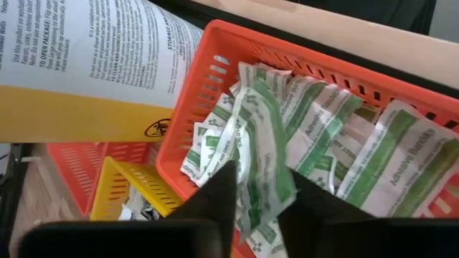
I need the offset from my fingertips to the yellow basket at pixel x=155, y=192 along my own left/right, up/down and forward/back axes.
left 7.3 cm, then down 5.6 cm, then forward 5.9 cm
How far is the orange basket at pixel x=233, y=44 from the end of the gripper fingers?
8.5 cm
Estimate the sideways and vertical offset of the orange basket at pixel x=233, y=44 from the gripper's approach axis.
left 1.0 cm, then up 5.5 cm
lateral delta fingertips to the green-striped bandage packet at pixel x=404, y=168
right 6.0 cm
